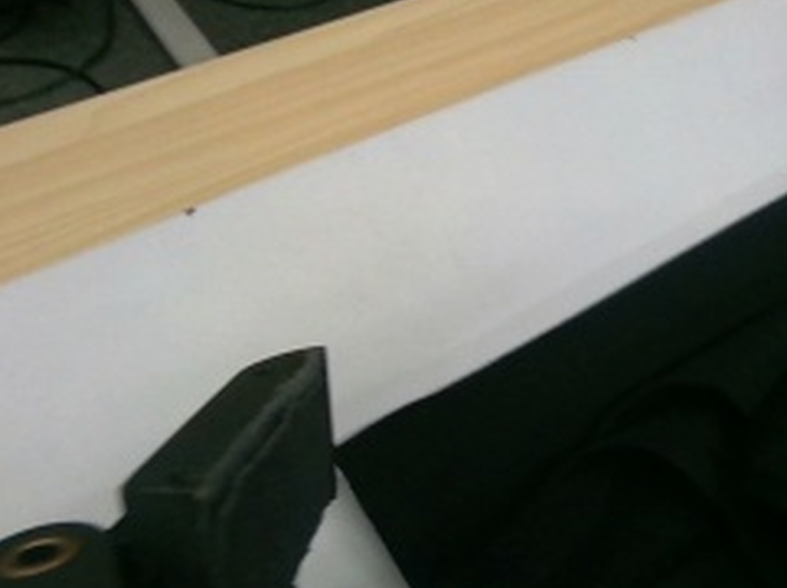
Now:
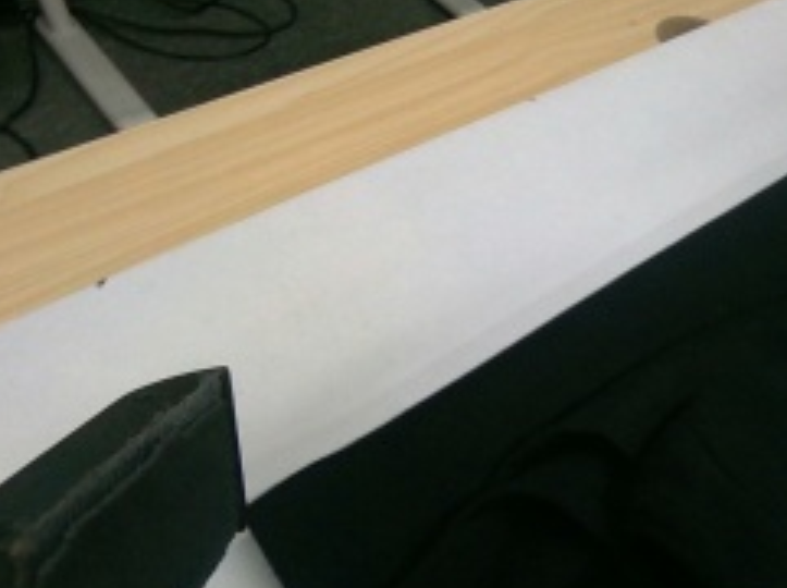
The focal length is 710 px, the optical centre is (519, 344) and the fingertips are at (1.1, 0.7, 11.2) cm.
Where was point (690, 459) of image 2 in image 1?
out of view
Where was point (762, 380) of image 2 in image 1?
out of view
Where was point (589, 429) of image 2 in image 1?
[701, 382]
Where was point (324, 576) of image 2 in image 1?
[418, 523]
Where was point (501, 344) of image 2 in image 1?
[603, 291]
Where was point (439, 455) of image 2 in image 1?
[537, 403]
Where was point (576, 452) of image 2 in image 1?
[687, 406]
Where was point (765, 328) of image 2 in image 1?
out of view
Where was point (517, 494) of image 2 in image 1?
[624, 447]
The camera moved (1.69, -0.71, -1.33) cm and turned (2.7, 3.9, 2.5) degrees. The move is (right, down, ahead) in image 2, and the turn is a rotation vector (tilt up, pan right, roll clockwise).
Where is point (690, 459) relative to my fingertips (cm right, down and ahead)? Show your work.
Match in image 1: out of view, so can't triangulate
Estimated depth ≈ 19.5 cm
Right of the camera = (x - centre x) * depth / focal length = (690 - 519) * 19.5 / 710 = 4.7 cm
Down from the camera = (y - centre y) * depth / focal length = (459 - 344) * 19.5 / 710 = 3.2 cm
From the fingertips = (right, down, depth) - fingertips = (4.7, 3.2, 19.5) - (1.1, 0.7, 11.2) = (3.6, 2.5, 8.3) cm
Would the fingertips close on that exact spot? no
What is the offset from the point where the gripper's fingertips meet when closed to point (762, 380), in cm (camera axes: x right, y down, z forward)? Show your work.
Match in image 1: out of view, so can't triangulate
Estimated depth ≈ 24.4 cm
Right of the camera = (x - centre x) * depth / focal length = (762 - 519) * 24.4 / 710 = 8.4 cm
Down from the camera = (y - centre y) * depth / focal length = (380 - 344) * 24.4 / 710 = 1.2 cm
From the fingertips = (right, down, depth) - fingertips = (8.4, 1.2, 24.4) - (1.1, 0.7, 11.2) = (7.3, 0.5, 13.2) cm
Would the fingertips close on that exact spot? no
